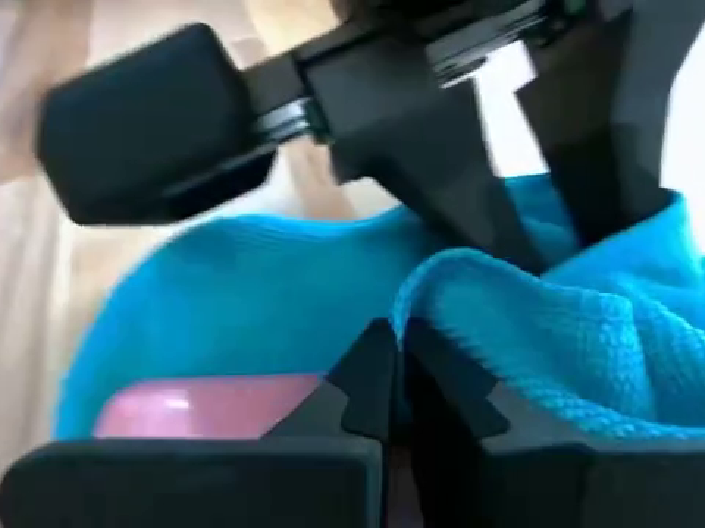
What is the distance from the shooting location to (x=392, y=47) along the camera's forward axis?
0.088 meters

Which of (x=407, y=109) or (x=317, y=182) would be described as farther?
(x=317, y=182)

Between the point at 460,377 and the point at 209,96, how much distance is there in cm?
6.7

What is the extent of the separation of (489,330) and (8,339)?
0.398ft

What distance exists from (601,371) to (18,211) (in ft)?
0.577

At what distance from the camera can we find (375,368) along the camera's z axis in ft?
0.256

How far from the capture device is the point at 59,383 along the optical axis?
0.378 feet

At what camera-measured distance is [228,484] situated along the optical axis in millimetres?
34

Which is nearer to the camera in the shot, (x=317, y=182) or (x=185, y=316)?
(x=185, y=316)

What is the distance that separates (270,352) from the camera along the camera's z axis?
11.5cm

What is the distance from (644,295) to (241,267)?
9.4 centimetres

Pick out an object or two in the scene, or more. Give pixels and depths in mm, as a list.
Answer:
- phone [196, 407]: 102 mm
- cloth [445, 299]: 103 mm

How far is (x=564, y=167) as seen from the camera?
0.109 meters

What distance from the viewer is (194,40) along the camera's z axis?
3.45 inches

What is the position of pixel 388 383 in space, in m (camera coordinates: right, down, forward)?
(0.006, 0.019, 0.074)

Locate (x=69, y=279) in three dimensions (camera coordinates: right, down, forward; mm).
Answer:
(-81, 4, 138)

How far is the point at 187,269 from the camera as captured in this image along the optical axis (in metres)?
0.123

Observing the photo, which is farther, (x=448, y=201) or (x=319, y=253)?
(x=319, y=253)
